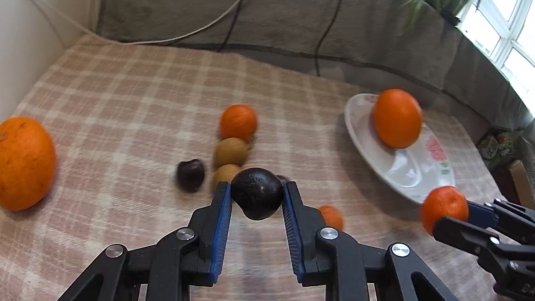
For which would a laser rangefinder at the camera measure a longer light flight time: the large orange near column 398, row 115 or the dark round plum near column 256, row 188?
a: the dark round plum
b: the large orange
b: the large orange
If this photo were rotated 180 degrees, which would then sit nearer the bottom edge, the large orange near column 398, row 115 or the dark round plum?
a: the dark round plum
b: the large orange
b: the large orange
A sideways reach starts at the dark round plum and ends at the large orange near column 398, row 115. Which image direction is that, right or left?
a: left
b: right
b: right
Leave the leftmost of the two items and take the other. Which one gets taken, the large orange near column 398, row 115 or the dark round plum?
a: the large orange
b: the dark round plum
a: the large orange
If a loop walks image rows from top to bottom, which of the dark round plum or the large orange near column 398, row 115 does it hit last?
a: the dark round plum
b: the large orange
a: the dark round plum
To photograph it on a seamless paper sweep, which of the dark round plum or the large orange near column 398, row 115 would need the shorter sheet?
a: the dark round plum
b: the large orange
a: the dark round plum
